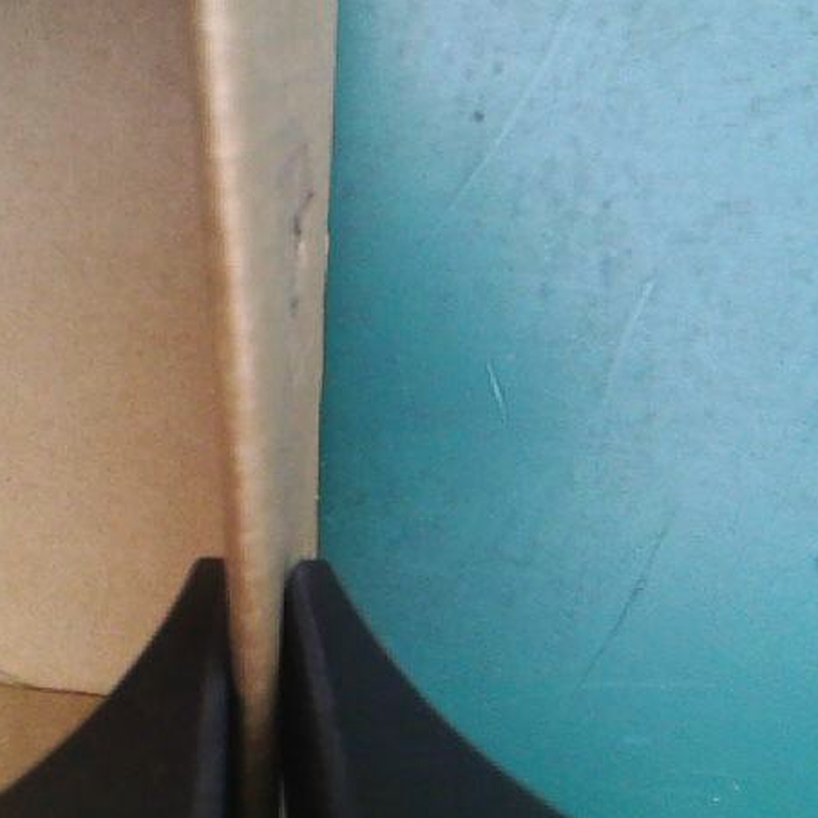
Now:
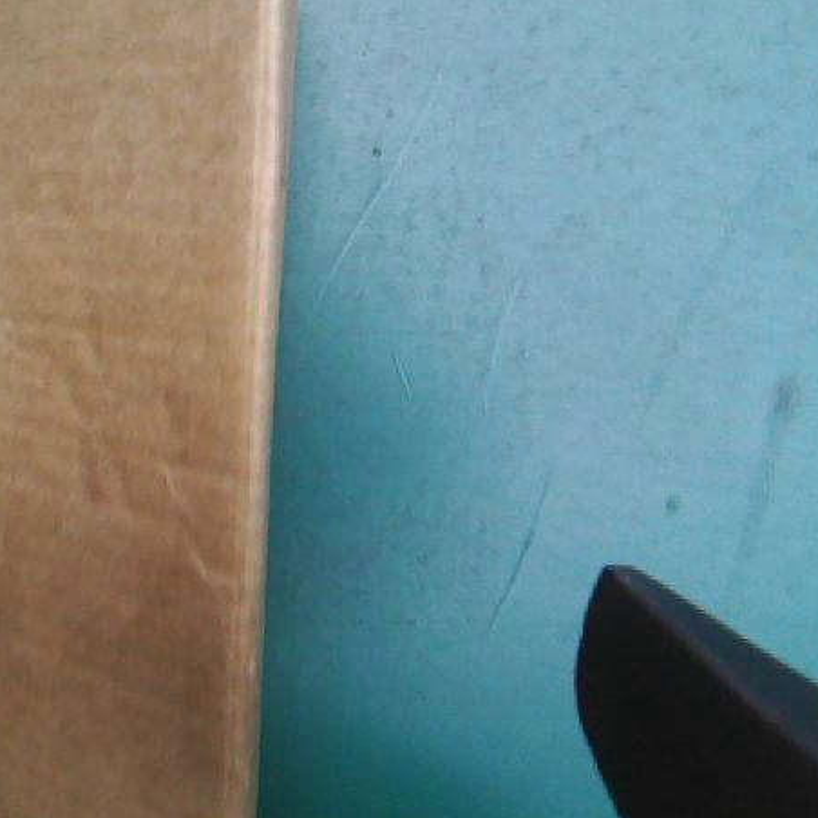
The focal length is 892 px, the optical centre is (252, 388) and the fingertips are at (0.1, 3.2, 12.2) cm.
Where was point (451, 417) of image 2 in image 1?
[554, 441]
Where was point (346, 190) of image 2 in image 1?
[438, 165]
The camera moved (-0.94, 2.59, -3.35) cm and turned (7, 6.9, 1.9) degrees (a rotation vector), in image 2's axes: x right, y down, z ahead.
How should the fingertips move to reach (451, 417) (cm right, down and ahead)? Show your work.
In image 1: (554, 441)
Lens distortion: small
With the camera's turn undone = (554, 441) rotated by (-7, -6.9, -1.9) degrees = (445, 540)
Shift in y = 540 − 417 = 123 px
Pixels from centre = 540 − 388 = 152 px
Depth = (focal length × move down − pixels from centre × move ahead) ÷ shift = (892 × 2.59 − 152 × (-3.35)) ÷ 123 = (2310.28 − (-509.2)) ÷ 123 = 2819.48 ÷ 123 = 22.9 cm
Right of the camera = (x − centre x) × depth ÷ focal length = (451 − 252) × 22.9 ÷ 892 = 5.1 cm
Down from the camera = (y − centre y) × depth ÷ focal length = (417 − 388) × 22.9 ÷ 892 = 0.7 cm
Offset = (right, down, depth) − fingertips = (5.1, 0.7, 22.9) − (0.1, 3.2, 12.2) = (5.0, -2.5, 10.7) cm
Would closing now pinch that exact spot? no
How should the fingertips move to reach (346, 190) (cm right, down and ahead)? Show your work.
In image 1: (438, 165)
Lens distortion: small
With the camera's turn undone = (438, 165) rotated by (-7, -6.9, -1.9) degrees = (320, 277)
Shift in y = 277 − 190 = 87 px
Pixels from centre = 277 − 388 = -111 px
Depth = (focal length × move down − pixels from centre × move ahead) ÷ shift = (892 × 2.59 − (-111) × (-3.35)) ÷ 87 = (2310.28 − 371.85) ÷ 87 = 1938.43 ÷ 87 = 22.3 cm
Right of the camera = (x − centre x) × depth ÷ focal length = (346 − 252) × 22.3 ÷ 892 = 2.4 cm
Down from the camera = (y − centre y) × depth ÷ focal length = (190 − 388) × 22.3 ÷ 892 = -5.0 cm
Offset = (right, down, depth) − fingertips = (2.4, -5.0, 22.3) − (0.1, 3.2, 12.2) = (2.3, -8.2, 10.1) cm
Would closing now pinch that exact spot? no
